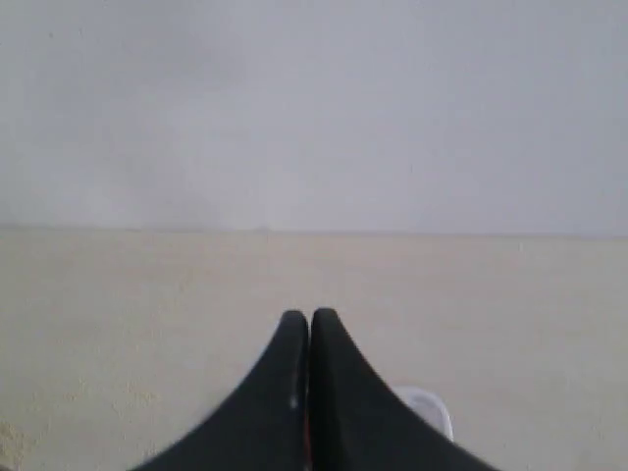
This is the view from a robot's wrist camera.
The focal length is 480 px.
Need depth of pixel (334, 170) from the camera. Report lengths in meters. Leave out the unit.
0.621
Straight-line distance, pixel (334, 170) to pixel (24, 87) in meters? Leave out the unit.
0.408
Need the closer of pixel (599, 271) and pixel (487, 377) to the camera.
pixel (487, 377)
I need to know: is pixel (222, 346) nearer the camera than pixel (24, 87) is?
yes
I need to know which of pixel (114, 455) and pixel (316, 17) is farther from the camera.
pixel (316, 17)
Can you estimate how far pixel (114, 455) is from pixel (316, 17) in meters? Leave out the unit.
0.469
